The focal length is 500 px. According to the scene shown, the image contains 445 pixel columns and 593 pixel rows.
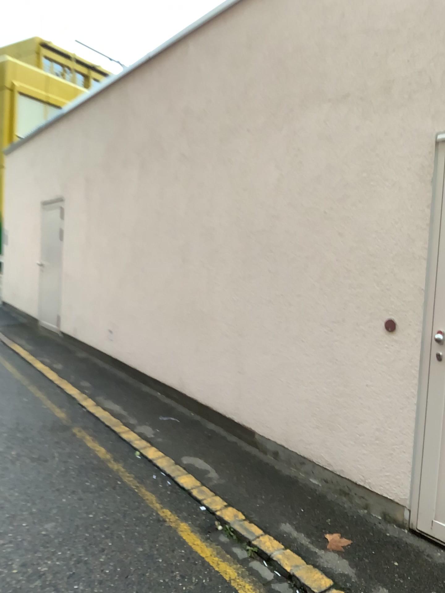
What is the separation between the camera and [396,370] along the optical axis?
2.73 meters

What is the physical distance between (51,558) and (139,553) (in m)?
0.41

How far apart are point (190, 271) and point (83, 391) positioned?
1685 millimetres

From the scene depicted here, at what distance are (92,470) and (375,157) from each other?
2.65 m

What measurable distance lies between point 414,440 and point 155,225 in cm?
316

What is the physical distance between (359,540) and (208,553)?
2.59ft

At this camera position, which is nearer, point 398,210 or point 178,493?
point 398,210

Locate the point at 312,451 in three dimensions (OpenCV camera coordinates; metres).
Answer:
(0.60, 1.06, 3.25)

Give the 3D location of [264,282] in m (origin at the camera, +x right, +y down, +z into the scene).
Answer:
(0.31, -0.05, 3.66)

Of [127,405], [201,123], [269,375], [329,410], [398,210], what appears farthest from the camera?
[127,405]

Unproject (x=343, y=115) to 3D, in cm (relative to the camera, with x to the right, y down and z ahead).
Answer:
(75, -108, 307)

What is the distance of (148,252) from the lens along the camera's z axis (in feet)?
16.4

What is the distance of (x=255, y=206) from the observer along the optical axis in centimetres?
375

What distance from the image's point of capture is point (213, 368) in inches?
164

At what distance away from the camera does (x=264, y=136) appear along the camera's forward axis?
3.67 metres

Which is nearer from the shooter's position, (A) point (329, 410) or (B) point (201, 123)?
(A) point (329, 410)

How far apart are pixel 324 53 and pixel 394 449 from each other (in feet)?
8.12

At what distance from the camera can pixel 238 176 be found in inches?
154

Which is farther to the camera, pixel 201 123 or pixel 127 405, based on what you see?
pixel 127 405

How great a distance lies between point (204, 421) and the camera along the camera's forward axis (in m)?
4.23

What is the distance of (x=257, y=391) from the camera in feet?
12.2

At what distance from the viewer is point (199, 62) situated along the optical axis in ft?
14.4

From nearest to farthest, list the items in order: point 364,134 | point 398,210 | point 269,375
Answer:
point 398,210 → point 364,134 → point 269,375
